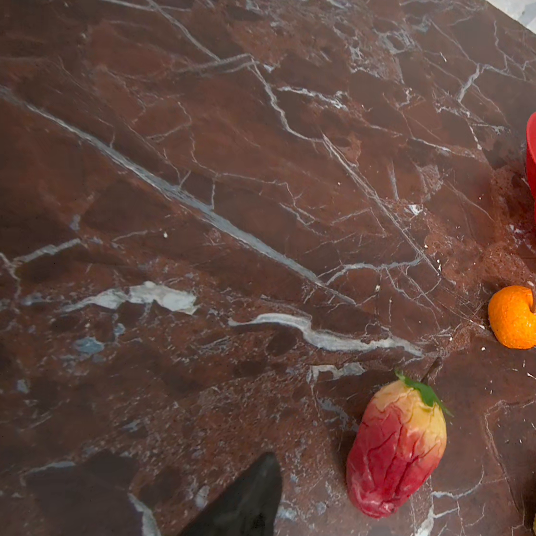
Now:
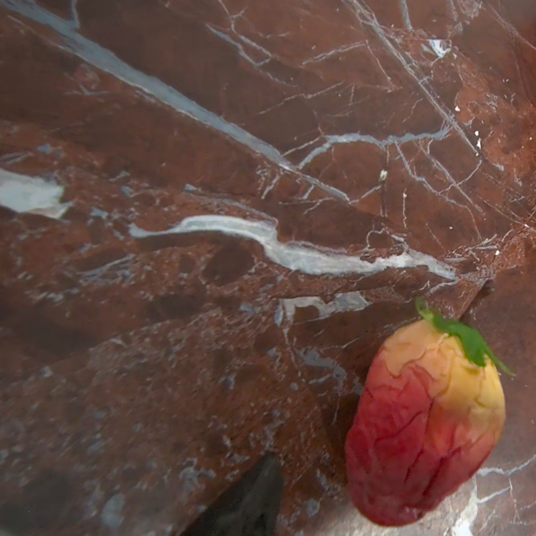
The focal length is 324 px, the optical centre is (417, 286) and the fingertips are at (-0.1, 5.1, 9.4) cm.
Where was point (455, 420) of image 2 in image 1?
[415, 438]
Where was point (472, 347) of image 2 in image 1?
[427, 397]
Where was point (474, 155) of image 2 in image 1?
[436, 275]
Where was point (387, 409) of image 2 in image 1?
[376, 431]
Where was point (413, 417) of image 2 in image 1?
[391, 435]
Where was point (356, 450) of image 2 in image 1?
[354, 461]
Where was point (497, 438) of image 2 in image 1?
[441, 453]
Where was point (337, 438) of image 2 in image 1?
[340, 460]
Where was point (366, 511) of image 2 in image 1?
[358, 504]
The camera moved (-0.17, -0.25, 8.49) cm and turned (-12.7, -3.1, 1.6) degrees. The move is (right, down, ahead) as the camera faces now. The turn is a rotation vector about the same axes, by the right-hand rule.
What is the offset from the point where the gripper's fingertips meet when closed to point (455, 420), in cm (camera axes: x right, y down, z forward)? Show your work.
Same point in image 1: (415, 438)
Lens distortion: small, but non-square pixels can throw off triangulation
Depth ≈ 9.8 cm
Right of the camera ≈ 1.2 cm
Down from the camera ≈ 3.8 cm
From the fingertips = (right, down, depth) - fingertips = (1.2, 3.8, 9.8) - (-0.1, 5.1, 9.4) = (1.3, -1.3, 0.4) cm
Between the fingers? maybe
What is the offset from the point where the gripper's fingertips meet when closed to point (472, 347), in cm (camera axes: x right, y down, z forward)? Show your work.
Same point in image 1: (427, 397)
Lens distortion: small
Without the rotation = (427, 397) rotated by (12.7, 3.1, -1.6) degrees = (446, 321)
Shift in x = 446 - 472 = -26 px
Pixels from centre = 446 - 417 = 29 px
Depth = (focal length × move right - pixels from centre × move ahead) / shift = (324 × (-0.17) - 29 × 8.49) / (-26) = (-55.08 - 246.21) / (-26) = -301.29 / (-26) = 11.6 cm
Right of the camera ≈ 2.0 cm
Down from the camera ≈ 2.0 cm
From the fingertips = (right, down, depth) - fingertips = (2.0, 2.0, 11.6) - (-0.1, 5.1, 9.4) = (2.1, -3.1, 2.2) cm
Between the fingers? no
